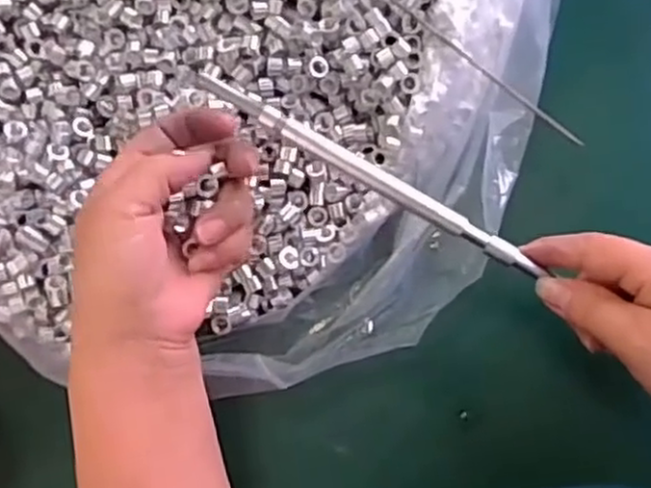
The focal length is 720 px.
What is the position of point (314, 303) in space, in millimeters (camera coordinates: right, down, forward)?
(-6, 37, 454)

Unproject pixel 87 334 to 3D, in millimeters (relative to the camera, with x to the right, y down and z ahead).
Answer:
(-112, 43, 359)

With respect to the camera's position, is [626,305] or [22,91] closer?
[626,305]

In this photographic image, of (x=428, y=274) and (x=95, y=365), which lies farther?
(x=428, y=274)

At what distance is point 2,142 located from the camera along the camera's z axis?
0.454 metres

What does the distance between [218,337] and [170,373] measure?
0.253 ft

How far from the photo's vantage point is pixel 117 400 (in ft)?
1.180

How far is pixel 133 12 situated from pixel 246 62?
2.97 inches

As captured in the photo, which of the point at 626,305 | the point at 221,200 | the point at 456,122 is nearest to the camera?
the point at 626,305

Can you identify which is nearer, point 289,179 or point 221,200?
point 221,200

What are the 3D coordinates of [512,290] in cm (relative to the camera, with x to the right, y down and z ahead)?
(11.5, 2.8, 43.6)

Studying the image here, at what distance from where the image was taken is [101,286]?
353mm

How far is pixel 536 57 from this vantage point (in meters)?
0.412

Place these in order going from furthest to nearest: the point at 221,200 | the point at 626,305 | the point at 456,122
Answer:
the point at 456,122 → the point at 221,200 → the point at 626,305

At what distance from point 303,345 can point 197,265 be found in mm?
87

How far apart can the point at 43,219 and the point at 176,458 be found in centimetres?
17.5

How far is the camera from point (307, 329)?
0.450 metres

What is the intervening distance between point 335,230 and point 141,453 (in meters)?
0.166

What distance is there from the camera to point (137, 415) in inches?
14.25

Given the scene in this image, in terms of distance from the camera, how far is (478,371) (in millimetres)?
445

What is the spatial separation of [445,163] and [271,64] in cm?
12.1

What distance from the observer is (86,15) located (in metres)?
0.458

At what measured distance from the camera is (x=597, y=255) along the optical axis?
13.84 inches
